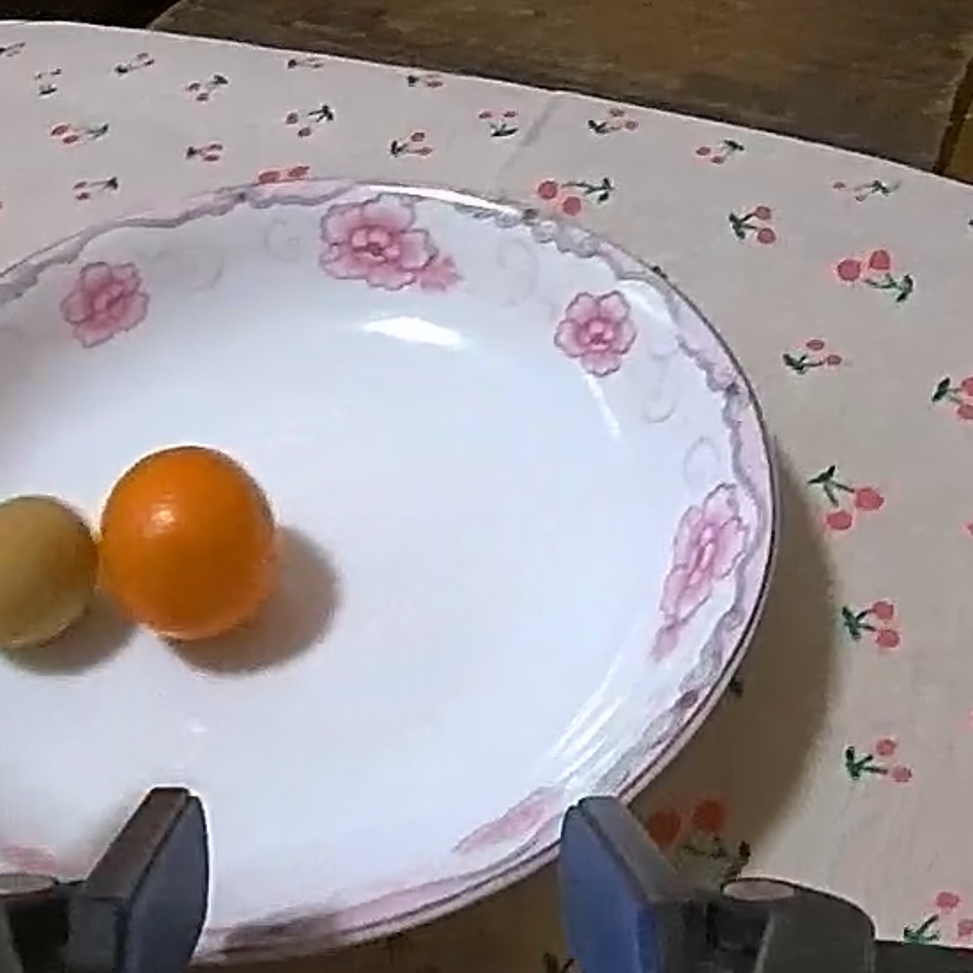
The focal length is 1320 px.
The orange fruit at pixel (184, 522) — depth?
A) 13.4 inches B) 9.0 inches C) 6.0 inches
B)
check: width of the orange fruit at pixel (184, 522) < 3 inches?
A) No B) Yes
B)
